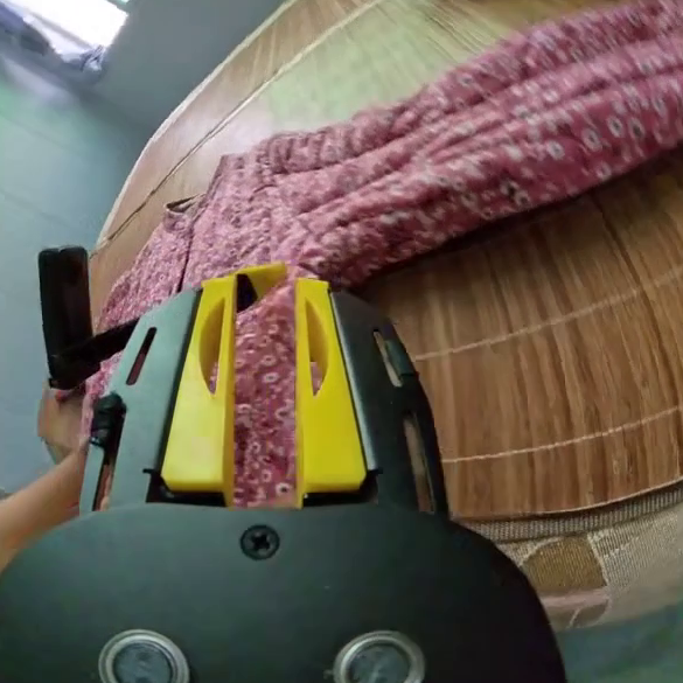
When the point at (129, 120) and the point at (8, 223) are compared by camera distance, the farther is the point at (129, 120).
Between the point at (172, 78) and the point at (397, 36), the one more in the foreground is the point at (397, 36).
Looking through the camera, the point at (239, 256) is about 361 millimeters away.
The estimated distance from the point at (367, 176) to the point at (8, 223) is 2100 millimeters.
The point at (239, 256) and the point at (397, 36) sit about 419 millimeters from each other.
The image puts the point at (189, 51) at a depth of 1385 millimeters.
